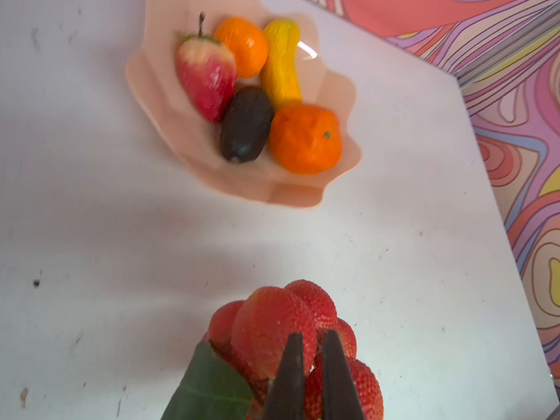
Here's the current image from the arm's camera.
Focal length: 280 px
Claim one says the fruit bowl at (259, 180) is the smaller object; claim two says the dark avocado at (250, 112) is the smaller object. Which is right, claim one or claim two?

claim two

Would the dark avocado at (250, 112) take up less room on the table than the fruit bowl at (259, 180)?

yes

